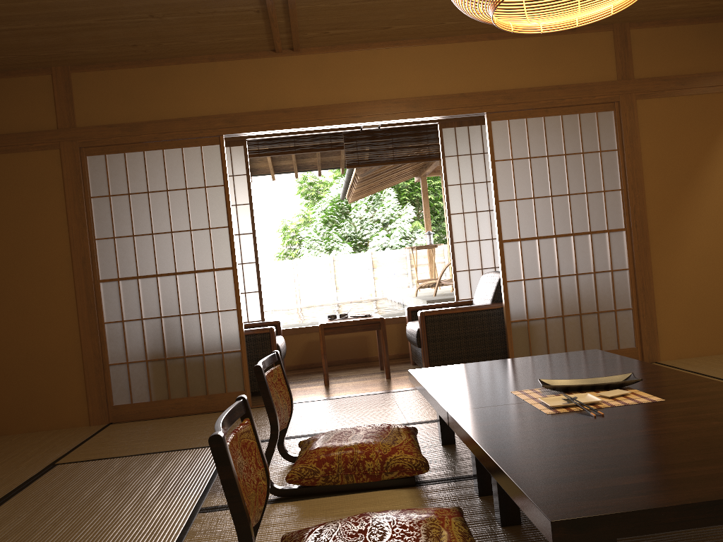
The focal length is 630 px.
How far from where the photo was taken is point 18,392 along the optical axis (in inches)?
171

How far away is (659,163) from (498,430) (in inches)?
138

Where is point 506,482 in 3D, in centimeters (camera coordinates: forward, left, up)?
(151, -35, -48)

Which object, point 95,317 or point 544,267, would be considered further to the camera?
point 544,267

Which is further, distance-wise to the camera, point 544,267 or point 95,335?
point 544,267

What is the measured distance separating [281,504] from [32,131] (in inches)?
130

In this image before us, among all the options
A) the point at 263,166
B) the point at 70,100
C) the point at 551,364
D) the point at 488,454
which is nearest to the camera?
the point at 488,454

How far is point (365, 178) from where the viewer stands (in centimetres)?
867

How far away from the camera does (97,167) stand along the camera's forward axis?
801 centimetres

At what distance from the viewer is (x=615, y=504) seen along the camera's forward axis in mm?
1265

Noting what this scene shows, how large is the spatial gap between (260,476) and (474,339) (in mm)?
3317

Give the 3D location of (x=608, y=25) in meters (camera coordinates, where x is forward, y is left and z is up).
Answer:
(4.57, -1.80, 1.88)

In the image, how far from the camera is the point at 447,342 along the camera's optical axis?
4.88 meters

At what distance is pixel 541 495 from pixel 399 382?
3489 millimetres

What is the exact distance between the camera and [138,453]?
3478 millimetres

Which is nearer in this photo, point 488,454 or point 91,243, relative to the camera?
point 488,454

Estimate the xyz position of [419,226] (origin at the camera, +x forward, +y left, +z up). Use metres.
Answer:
(19.40, -1.81, 1.76)

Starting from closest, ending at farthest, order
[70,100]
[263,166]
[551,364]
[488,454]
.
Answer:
[488,454], [551,364], [70,100], [263,166]

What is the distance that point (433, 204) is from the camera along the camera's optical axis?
18804mm

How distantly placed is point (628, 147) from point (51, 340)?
171 inches

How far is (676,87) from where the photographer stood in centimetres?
460

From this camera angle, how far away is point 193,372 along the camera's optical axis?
7.28m

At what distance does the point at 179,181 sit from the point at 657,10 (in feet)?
18.8
